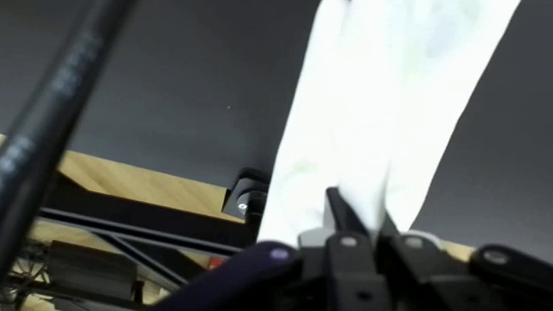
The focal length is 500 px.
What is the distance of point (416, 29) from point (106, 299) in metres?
2.233

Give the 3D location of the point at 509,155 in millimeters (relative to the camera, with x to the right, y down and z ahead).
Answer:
(250, 0, 543)

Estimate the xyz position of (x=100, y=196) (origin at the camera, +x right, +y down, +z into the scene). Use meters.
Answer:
(-0.136, 0.032, 0.382)

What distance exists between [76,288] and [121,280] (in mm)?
231

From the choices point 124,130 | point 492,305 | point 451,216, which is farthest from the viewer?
point 451,216

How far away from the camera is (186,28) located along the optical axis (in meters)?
0.472

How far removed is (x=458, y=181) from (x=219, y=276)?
0.517m

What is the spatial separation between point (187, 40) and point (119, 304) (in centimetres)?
192.4

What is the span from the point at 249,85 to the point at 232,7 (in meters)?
0.087

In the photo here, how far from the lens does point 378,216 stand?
145 mm

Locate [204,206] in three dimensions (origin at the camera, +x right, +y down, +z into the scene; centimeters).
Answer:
(-26.5, 18.8, 180.8)

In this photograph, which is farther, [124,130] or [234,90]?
[124,130]

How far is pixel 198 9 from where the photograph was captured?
0.457 meters

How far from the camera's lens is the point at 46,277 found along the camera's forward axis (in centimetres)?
210.2

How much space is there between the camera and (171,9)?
1.508 ft

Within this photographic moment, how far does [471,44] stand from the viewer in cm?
15.1

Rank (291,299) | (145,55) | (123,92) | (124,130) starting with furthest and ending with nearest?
(124,130) → (123,92) → (145,55) → (291,299)

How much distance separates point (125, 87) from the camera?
1.728 feet

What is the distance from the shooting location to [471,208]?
606 millimetres

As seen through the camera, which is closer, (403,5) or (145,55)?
(403,5)

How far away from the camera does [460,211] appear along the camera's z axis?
0.612m

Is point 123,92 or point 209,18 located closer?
point 209,18

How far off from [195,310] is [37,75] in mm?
503
